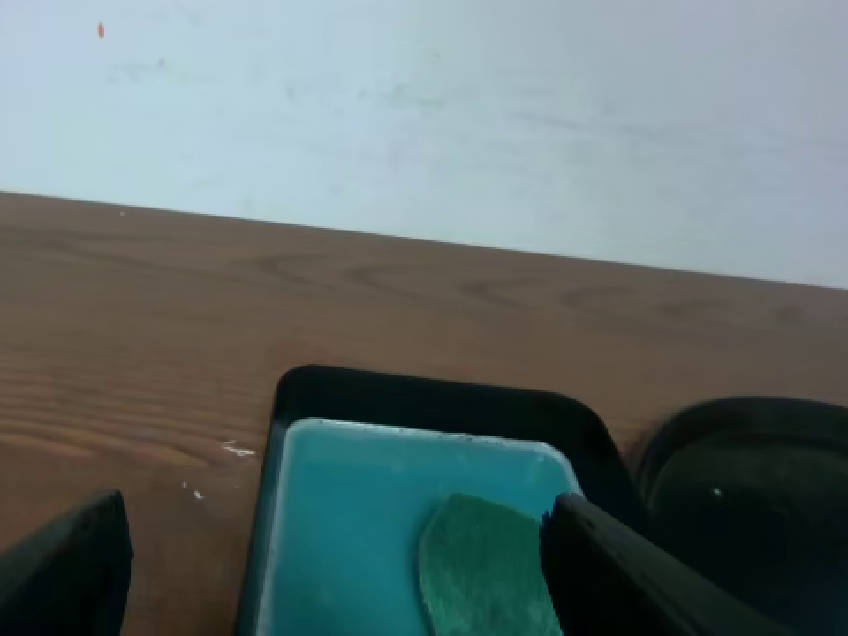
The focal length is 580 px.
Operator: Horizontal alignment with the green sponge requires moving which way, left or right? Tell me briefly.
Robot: The green sponge? right.
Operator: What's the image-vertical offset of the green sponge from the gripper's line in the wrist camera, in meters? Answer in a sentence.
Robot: Go 0.134 metres down.
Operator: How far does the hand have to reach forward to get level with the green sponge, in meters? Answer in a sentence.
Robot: The green sponge is 0.092 metres ahead.
